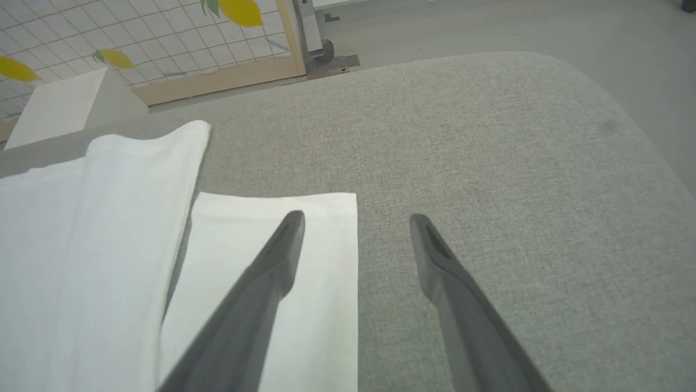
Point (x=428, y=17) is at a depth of 84 cm.
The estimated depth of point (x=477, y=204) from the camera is 17 cm.
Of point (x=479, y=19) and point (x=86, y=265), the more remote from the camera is point (x=479, y=19).
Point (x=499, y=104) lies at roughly 21 cm from the camera.
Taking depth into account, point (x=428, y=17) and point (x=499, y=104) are 81 cm apart.
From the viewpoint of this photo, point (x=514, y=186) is 17 cm away.
